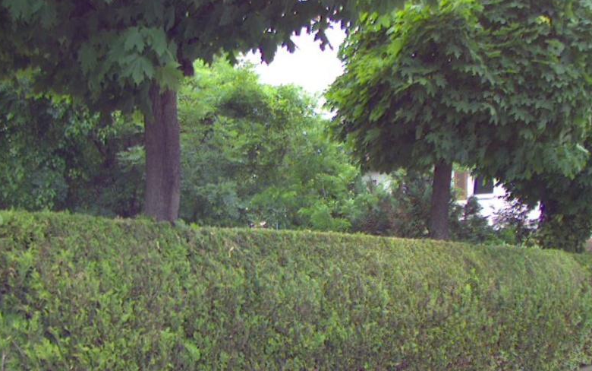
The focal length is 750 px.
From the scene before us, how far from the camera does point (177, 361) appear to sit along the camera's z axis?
4.28 meters

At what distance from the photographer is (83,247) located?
3.85 m

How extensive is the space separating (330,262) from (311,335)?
596 mm

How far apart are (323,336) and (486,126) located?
3.29 metres

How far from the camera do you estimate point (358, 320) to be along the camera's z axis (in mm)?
5953

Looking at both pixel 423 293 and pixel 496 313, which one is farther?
pixel 496 313

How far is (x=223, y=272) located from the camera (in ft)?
15.6

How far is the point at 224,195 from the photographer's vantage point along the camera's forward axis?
11637 millimetres

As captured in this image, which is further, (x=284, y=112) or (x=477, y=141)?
(x=284, y=112)

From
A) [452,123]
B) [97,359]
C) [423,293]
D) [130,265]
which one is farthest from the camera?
[452,123]

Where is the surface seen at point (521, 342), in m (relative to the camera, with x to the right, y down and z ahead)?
(2.38, 1.66, 8.87)

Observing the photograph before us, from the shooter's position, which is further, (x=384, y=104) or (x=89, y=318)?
(x=384, y=104)

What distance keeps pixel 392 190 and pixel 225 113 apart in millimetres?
3196

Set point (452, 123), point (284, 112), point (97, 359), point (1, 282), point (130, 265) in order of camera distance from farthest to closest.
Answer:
point (284, 112) → point (452, 123) → point (130, 265) → point (97, 359) → point (1, 282)

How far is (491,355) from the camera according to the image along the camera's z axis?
26.4ft

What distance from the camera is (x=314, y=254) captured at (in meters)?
5.66

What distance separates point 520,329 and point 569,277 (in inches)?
65.5

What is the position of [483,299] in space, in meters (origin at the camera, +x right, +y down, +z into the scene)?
(1.75, 1.07, 7.79)

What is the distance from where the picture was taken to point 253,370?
192 inches

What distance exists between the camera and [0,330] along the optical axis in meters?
3.42

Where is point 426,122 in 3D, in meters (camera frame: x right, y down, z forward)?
(1.20, -0.56, 7.88)

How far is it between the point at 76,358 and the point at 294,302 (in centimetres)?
197

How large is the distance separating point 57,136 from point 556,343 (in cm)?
793
